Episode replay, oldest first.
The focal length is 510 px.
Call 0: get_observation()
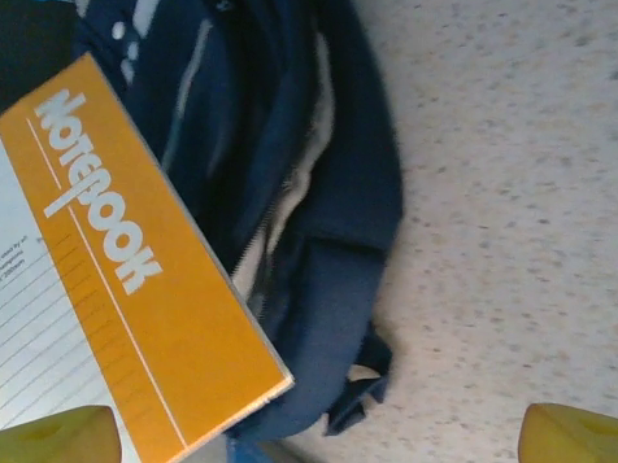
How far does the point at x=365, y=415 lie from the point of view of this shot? Depth: 0.280 meters.
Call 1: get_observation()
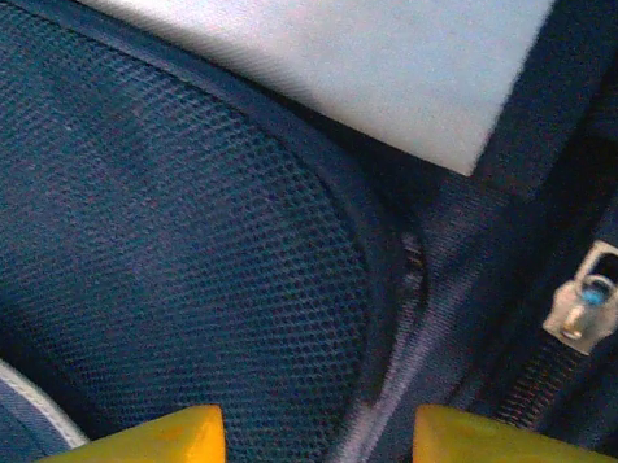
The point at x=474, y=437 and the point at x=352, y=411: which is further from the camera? The point at x=352, y=411 is further.
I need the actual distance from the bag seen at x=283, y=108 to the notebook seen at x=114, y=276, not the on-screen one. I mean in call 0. Just about 0.102 meters.
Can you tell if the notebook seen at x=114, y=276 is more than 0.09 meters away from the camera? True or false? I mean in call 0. true
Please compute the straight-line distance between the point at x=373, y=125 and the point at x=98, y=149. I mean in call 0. It's about 0.127 meters.
